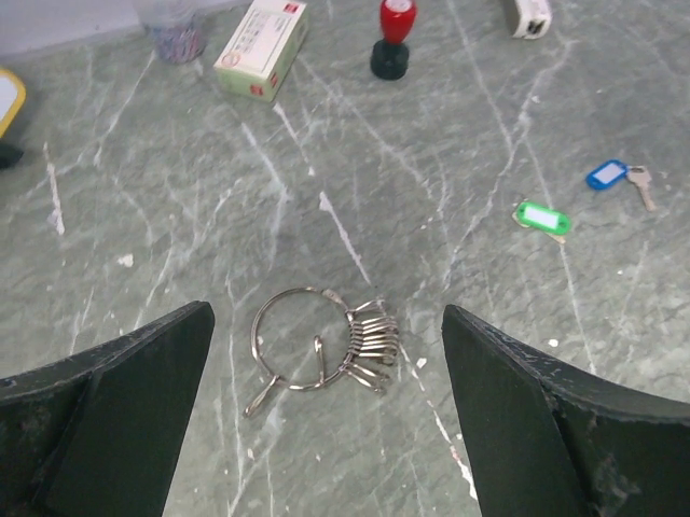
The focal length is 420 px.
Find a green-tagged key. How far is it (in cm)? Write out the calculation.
Location: (535, 215)
Endpoints: (516, 209), (569, 227)
Span in the image = sqrt((569 - 516)^2 + (227 - 209)^2) = 56 px
Physical span: about 5.1 cm
Distance from the camera = focal length * physical span / span in the image = 420 * 5.1 / 56 = 38.2 cm
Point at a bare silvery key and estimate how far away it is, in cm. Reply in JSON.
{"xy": [638, 175], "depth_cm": 41.7}
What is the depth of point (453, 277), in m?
0.364
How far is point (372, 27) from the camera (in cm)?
48.3
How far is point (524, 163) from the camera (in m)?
0.416
